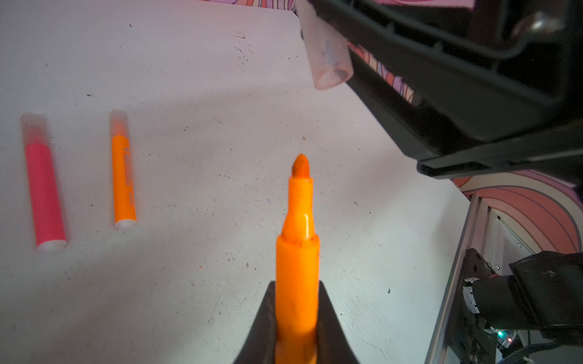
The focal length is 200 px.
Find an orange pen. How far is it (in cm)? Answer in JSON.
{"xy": [298, 240], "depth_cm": 6.7}
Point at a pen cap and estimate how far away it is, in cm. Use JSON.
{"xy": [118, 116], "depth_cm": 23.5}
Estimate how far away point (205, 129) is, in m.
0.285
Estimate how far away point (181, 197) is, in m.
0.228
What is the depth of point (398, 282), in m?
0.292
